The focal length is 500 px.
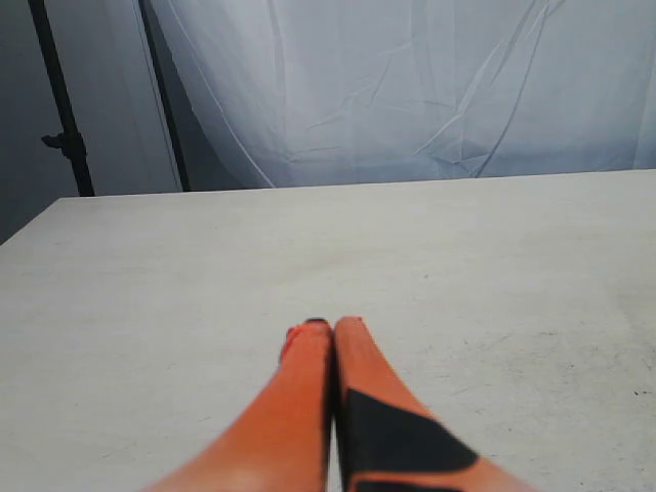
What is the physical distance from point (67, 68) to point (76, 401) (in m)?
0.598

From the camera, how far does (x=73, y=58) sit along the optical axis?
77.9 cm

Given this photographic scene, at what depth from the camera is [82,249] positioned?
56.3cm

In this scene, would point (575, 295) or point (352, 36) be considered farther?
point (352, 36)

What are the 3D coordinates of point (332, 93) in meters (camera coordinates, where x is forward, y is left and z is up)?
(0.678, -0.009, 0.173)

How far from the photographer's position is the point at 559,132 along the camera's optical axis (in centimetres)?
69.4

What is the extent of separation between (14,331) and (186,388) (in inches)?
7.27

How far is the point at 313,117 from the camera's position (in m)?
0.693

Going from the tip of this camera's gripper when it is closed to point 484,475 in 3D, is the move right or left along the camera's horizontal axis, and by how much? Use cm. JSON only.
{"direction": "right", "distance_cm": 1.7}

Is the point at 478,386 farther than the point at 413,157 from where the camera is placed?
No

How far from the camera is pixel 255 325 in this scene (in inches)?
16.77

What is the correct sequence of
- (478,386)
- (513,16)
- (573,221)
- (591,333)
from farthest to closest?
(513,16), (573,221), (591,333), (478,386)

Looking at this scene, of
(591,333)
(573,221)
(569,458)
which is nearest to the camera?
(569,458)

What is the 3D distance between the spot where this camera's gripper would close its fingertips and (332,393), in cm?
2.0

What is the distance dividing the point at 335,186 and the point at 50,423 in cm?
42.4

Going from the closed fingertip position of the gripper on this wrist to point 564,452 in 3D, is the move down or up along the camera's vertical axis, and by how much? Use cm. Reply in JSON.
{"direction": "down", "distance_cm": 10.6}

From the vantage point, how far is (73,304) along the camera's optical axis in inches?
18.55

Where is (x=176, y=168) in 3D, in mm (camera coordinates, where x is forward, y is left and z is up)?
(848, 250, 91)

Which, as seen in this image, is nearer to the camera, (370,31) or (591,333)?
(591,333)

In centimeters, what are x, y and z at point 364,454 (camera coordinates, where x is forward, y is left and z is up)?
(6.6, -0.5, -3.0)

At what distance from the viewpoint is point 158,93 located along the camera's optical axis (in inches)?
31.27

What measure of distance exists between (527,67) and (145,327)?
0.553m

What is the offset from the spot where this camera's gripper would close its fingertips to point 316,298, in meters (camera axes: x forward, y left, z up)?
(0.334, 0.011, -0.037)

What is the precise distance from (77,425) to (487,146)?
58.7 centimetres

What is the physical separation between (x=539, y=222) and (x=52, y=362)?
1.591 feet

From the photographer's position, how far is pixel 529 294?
1.453ft

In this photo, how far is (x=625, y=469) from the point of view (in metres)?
0.294
